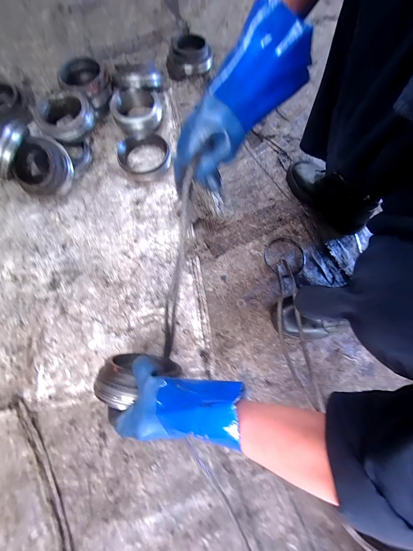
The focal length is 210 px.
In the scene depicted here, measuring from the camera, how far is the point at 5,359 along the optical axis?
473 mm

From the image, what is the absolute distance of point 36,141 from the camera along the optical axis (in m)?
0.56

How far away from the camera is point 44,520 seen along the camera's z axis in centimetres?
39.3

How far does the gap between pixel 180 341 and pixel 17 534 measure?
45.0 centimetres

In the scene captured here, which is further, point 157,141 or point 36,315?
point 157,141

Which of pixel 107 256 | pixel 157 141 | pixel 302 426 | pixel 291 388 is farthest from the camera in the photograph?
pixel 157 141

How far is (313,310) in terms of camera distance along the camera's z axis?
365 mm

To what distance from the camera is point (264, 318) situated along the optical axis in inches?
20.40

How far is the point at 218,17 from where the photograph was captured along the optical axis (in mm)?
817

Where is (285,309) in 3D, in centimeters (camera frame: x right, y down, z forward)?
(18.6, 8.1, 48.6)

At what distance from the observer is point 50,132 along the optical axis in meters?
0.56

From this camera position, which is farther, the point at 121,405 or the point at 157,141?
the point at 157,141

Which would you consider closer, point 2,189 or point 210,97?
point 210,97

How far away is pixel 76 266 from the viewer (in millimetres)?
544

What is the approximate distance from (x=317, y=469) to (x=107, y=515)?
447 mm

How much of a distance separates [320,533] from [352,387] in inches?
11.04

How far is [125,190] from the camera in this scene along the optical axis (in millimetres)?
615

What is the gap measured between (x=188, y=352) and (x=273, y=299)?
0.818ft

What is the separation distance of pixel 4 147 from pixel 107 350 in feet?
1.93

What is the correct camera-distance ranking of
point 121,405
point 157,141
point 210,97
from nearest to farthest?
point 210,97 < point 121,405 < point 157,141

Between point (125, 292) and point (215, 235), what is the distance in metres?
0.28

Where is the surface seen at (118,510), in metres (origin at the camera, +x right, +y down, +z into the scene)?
(-0.171, 0.454, 0.399)

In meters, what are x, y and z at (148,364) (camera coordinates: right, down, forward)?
(-0.095, 0.145, 0.336)
